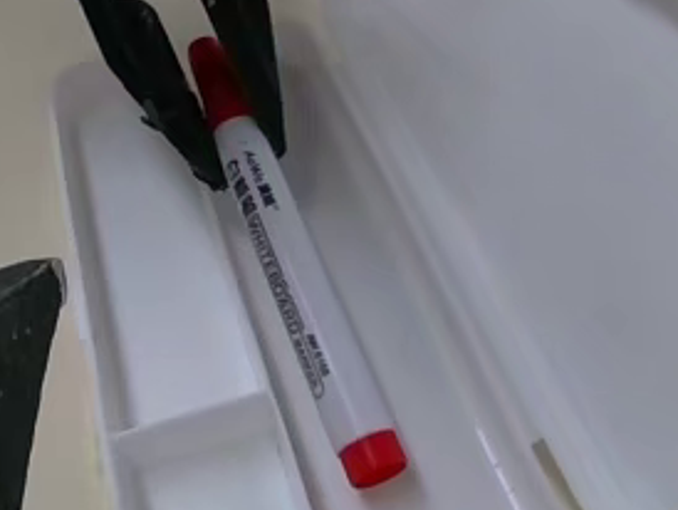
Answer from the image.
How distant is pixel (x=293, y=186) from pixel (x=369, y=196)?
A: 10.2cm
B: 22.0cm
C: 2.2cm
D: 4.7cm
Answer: C
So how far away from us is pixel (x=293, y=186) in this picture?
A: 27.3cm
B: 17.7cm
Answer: A
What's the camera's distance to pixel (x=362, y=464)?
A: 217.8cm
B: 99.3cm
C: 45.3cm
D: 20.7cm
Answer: D
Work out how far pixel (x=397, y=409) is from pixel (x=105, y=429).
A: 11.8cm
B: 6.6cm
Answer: B
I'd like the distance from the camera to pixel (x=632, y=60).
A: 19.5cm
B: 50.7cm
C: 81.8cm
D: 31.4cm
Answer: A
